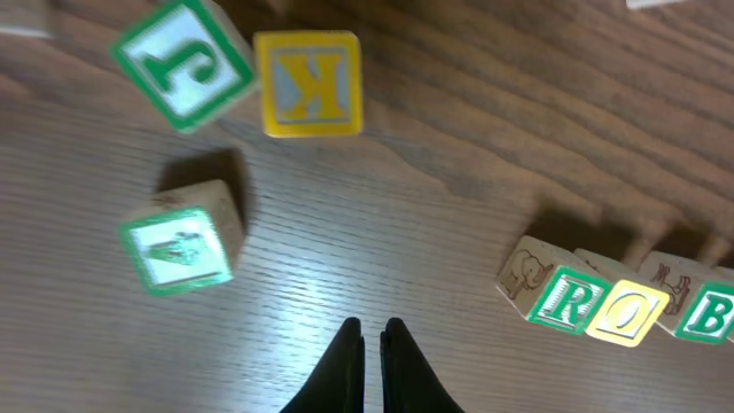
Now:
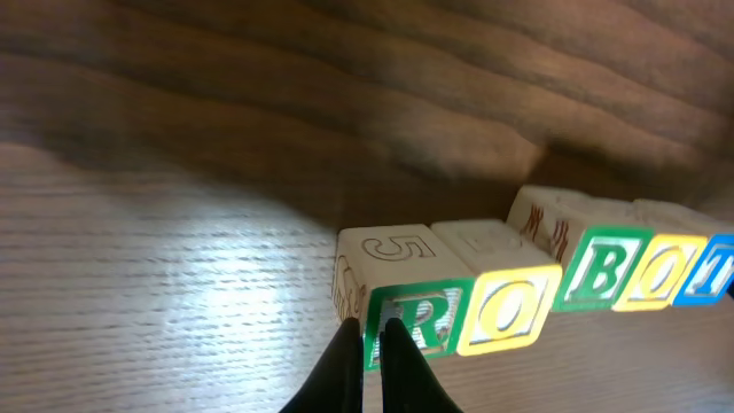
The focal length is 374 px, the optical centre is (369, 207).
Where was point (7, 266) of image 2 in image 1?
[398, 238]
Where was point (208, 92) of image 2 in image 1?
[524, 165]
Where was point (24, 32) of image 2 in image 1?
[463, 129]
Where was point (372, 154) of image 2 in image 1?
[592, 211]
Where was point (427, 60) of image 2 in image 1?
[638, 163]
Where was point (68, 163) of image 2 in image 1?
[449, 190]
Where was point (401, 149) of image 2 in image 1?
[609, 211]
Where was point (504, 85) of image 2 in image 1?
[679, 182]
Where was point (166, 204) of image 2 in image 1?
[481, 220]
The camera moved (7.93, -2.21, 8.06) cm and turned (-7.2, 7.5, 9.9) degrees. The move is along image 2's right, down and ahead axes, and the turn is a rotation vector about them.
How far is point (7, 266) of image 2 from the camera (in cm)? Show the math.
Match in image 1: (398, 238)
Lens distortion: small
Corrected for the turn = (398, 238) rotated by (7.2, -7.5, -9.9) degrees = (350, 190)
Shift in x = 350 - 7 = 343 px
Pixels from centre = 350 - 369 = -19 px
Depth = (focal length · move right - pixels from centre · move ahead) / shift = (374 · 7.93 - (-19) · 8.06) / 343 = (2965.82 - (-153.14)) / 343 = 3118.96 / 343 = 9.1 cm
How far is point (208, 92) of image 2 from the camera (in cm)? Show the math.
Match in image 1: (524, 165)
Lens distortion: small
Corrected for the turn = (524, 165) rotated by (7.2, -7.5, -9.9) degrees = (459, 98)
Shift in x = 459 - 208 = 251 px
Pixels from centre = 459 - 369 = 90 px
Depth = (focal length · move right - pixels from centre · move ahead) / shift = (374 · 7.93 - 90 · 8.06) / 251 = (2965.82 - 725.4) / 251 = 2240.42 / 251 = 8.9 cm
